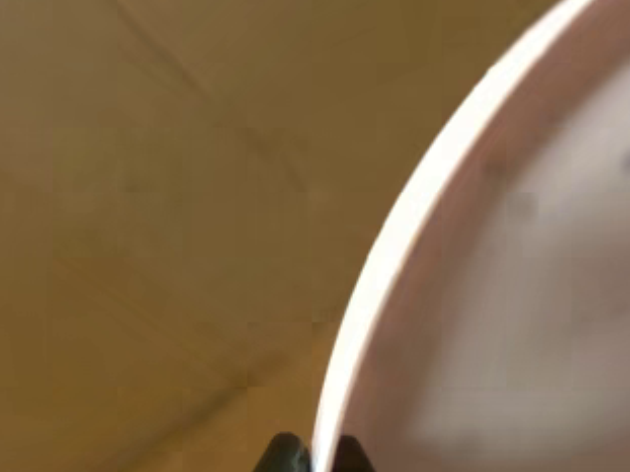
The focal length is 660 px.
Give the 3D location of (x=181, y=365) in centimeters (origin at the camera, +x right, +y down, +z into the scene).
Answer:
(-13.3, 12.9, 65.5)

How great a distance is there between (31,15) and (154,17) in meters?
0.083

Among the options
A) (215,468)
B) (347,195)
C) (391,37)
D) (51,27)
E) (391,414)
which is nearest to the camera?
(391,414)

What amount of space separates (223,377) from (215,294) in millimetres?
109

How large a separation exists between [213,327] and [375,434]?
545mm

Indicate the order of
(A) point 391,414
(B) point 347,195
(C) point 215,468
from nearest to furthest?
(A) point 391,414, (B) point 347,195, (C) point 215,468

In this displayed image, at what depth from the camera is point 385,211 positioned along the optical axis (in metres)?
0.595

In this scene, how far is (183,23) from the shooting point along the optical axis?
474 mm

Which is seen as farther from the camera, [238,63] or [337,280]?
[337,280]

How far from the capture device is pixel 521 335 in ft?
0.365

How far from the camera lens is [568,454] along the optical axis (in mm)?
116

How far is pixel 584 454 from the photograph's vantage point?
11.7 cm

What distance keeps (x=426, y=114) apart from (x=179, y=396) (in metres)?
0.377

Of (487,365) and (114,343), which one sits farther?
(114,343)

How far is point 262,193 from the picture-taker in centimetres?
56.3

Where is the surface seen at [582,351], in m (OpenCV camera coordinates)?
(0.047, 0.020, 0.115)

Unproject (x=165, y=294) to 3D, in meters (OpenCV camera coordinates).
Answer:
(-0.137, 0.054, 0.604)

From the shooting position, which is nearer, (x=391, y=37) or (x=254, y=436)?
(x=391, y=37)

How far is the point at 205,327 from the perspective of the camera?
24.91 inches

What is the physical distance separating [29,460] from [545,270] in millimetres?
715

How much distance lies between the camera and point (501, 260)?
10.9cm

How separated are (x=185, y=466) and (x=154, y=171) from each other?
324mm

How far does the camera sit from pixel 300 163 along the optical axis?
21.77 inches
